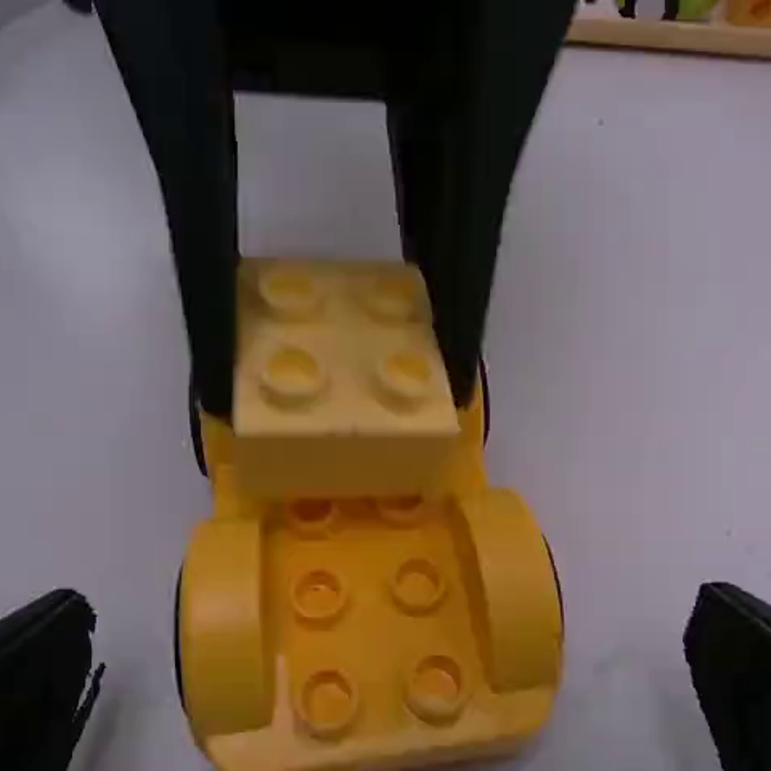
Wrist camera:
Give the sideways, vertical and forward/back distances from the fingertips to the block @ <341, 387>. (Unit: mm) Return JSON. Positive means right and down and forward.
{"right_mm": -8, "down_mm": -33, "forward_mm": 14}

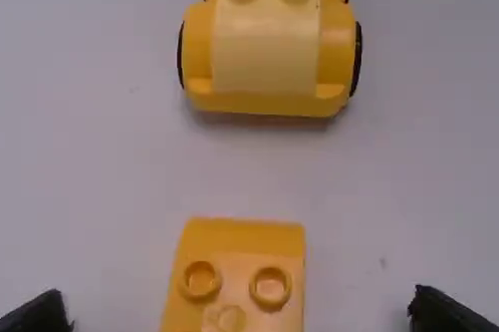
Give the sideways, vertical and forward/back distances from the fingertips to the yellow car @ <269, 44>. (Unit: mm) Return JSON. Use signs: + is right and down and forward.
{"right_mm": 9, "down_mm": -54, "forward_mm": 51}

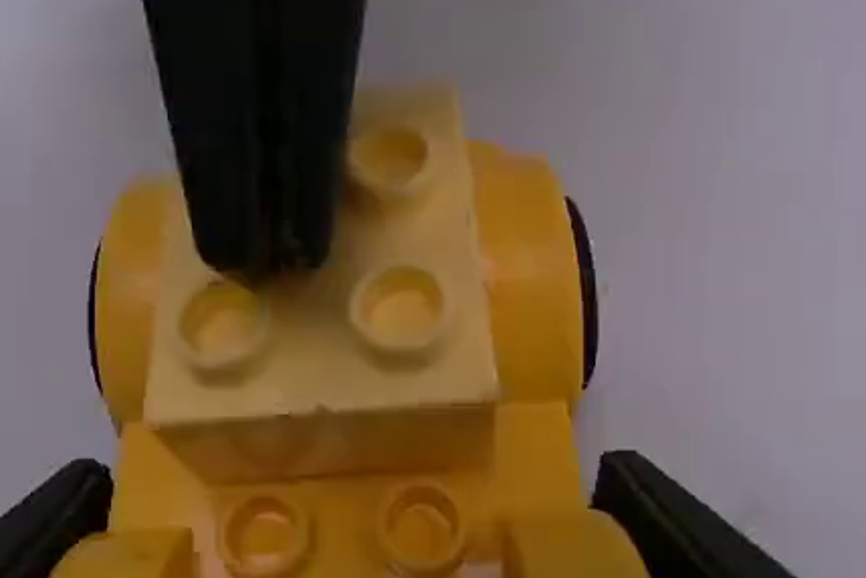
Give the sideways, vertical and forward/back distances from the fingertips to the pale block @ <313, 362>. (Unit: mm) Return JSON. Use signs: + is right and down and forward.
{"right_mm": -5, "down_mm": -28, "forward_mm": -10}

